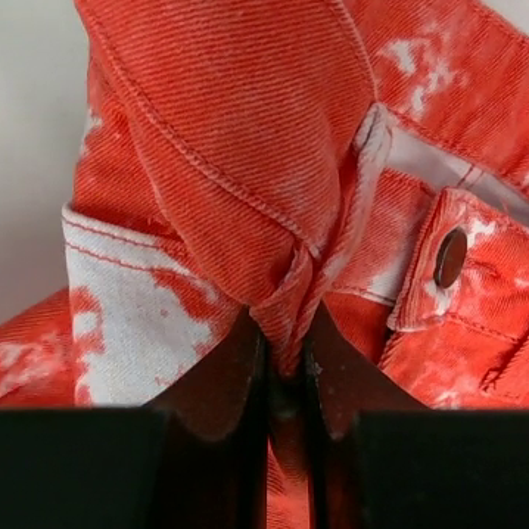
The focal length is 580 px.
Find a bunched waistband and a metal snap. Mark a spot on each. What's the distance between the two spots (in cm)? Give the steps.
Bunched waistband: pixel (254, 61), depth ≈ 11.1 cm
Metal snap: pixel (451, 257), depth ≈ 18.4 cm
Gap across the image ≈ 7.2 cm
Depth gap = 18.4 - 11.1 = 7.3 cm
Straight-line distance = √(gap across the image² + depth gap²) = √(7.2² + 7.3²) = 10.3 cm
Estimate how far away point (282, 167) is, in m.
0.116
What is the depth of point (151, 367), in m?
0.155
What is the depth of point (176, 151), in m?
0.114
